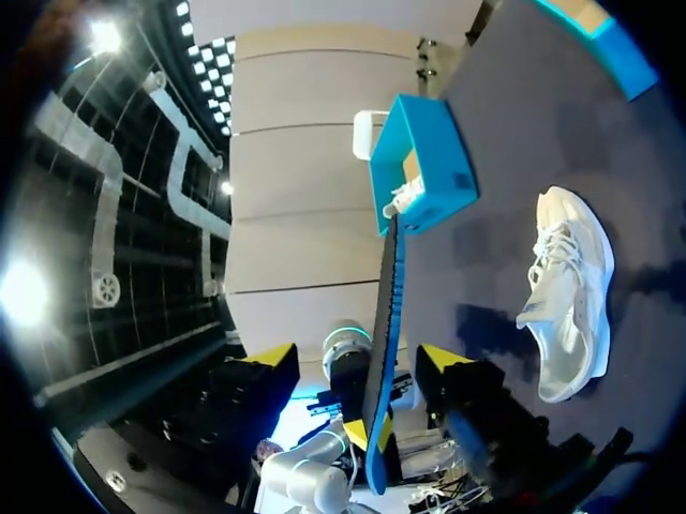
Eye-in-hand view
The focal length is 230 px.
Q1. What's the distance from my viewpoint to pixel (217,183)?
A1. Roughly 5.00 m from the viewpoint.

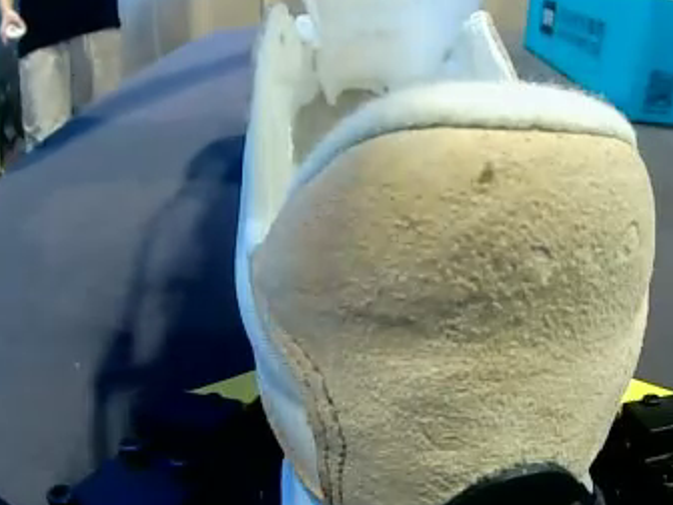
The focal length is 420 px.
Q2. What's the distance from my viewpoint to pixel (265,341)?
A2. Roughly 0.07 m from the viewpoint.

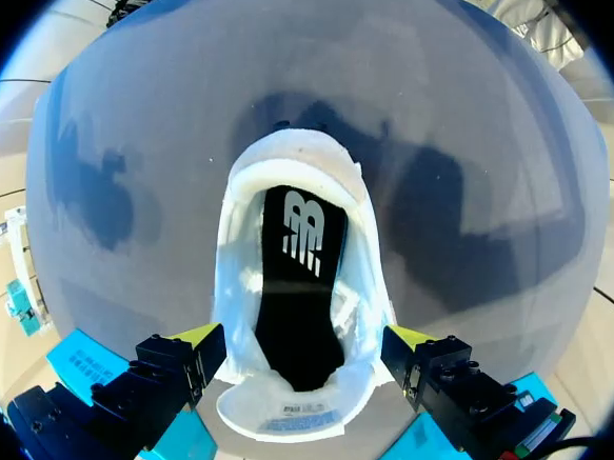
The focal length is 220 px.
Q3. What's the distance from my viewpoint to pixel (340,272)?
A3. Roughly 0.15 m from the viewpoint.

